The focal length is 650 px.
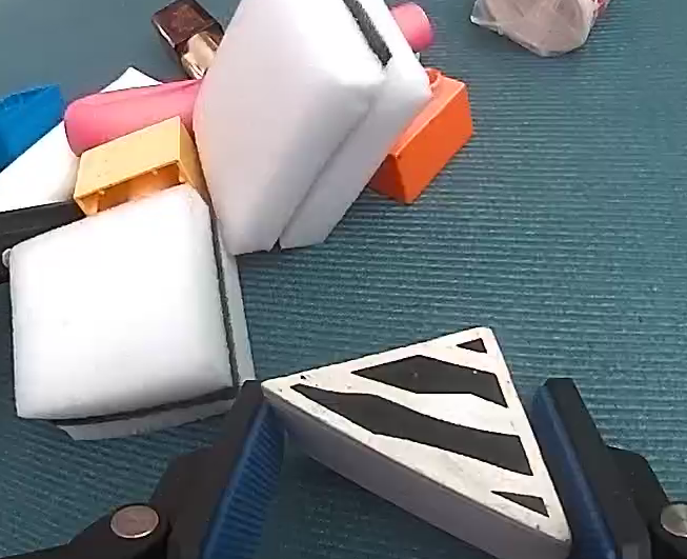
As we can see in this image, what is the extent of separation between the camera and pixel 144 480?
137mm

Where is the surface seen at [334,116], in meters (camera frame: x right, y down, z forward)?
(-0.002, -0.031, 0.120)

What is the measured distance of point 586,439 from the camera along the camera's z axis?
0.301ft

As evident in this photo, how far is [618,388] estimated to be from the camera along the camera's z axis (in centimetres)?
12.1

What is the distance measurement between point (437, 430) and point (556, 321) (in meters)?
0.049

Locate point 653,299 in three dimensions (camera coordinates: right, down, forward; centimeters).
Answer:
(6.8, 0.5, 13.0)

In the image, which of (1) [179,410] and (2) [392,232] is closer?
(1) [179,410]

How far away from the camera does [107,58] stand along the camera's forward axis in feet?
0.872

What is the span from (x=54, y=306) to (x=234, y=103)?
0.203 feet

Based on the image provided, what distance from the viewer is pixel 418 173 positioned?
0.163m

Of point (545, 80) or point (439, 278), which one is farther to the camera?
point (545, 80)

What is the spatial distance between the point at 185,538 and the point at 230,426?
27 mm

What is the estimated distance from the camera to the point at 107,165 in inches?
6.30

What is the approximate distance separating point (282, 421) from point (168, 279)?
3.9cm

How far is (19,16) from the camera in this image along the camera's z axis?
0.343m

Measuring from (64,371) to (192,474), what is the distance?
0.171 feet

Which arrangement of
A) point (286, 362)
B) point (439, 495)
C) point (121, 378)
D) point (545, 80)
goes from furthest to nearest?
point (545, 80) > point (286, 362) > point (121, 378) > point (439, 495)

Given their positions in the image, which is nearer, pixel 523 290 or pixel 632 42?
pixel 523 290

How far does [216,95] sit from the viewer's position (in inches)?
5.92

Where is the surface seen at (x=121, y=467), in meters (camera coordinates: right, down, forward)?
(-0.052, 0.044, 0.141)

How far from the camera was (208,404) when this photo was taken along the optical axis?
0.134m

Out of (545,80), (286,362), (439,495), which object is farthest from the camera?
(545,80)
